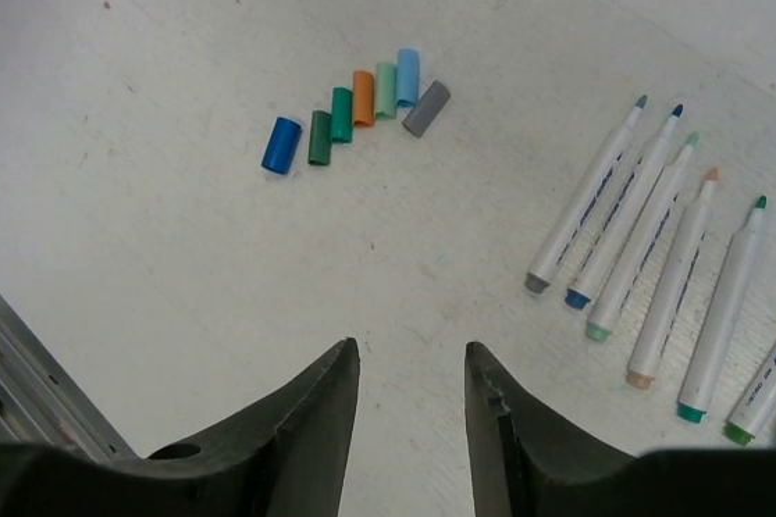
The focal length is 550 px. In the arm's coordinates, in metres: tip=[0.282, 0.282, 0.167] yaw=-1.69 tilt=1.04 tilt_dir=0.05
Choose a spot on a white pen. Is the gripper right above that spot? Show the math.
White pen: at (548, 259)
Where the gripper would land: (495, 359)
Gap right in the image ~ 0.030 m
Gap up in the image ~ 0.051 m
Image right, in the arm's axes = (cos(yaw), sin(yaw)) = (cos(-1.69), sin(-1.69)) = (-0.119, -0.993)
Image up, in the arm's axes = (-sin(yaw), cos(yaw)) = (0.993, -0.119)
Move = gap right * image right + gap up * image up = 0.030 * (-0.119, -0.993) + 0.051 * (0.993, -0.119) = (0.047, -0.036) m
Target = tip + move = (0.282, 0.282) + (0.047, -0.036) = (0.329, 0.246) m
Distance to move = sqrt(0.047**2 + (-0.036)**2) = 0.059 m
Lined up (within 0.02 m)? 0.059 >= 0.02, so no
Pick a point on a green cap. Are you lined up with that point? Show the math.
Green cap: at (733, 432)
Where the gripper would land: (495, 359)
Gap right in the image ~ 0.113 m
Gap up in the image ~ -0.034 m
Image right, in the arm's axes = (cos(yaw), sin(yaw)) = (cos(-1.69), sin(-1.69)) = (-0.119, -0.993)
Image up, in the arm's axes = (-sin(yaw), cos(yaw)) = (0.993, -0.119)
Move = gap right * image right + gap up * image up = 0.113 * (-0.119, -0.993) + (-0.034) * (0.993, -0.119) = (-0.047, -0.108) m
Target = tip + move = (0.282, 0.282) + (-0.047, -0.108) = (0.235, 0.174) m
Distance to move = sqrt((-0.047)**2 + (-0.108)**2) = 0.118 m
Lined up (within 0.02 m)? 0.118 >= 0.02, so no
